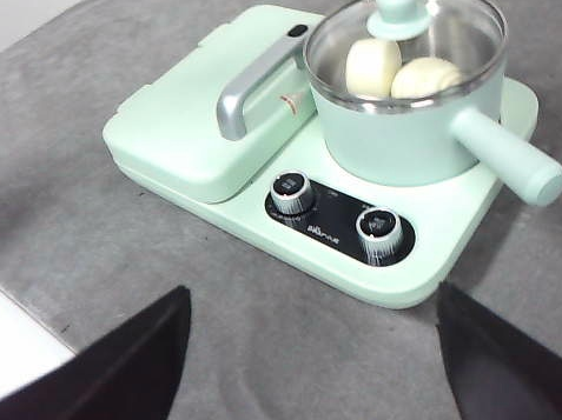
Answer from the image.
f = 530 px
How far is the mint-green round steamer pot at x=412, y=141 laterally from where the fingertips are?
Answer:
Right by 7.5 cm.
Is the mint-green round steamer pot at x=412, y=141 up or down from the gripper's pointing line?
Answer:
Down.
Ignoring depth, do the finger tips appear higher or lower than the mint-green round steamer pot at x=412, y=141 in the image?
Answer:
Lower.
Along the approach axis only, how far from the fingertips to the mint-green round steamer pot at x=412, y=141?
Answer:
27.1 cm.
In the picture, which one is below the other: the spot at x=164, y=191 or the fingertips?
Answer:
The fingertips.
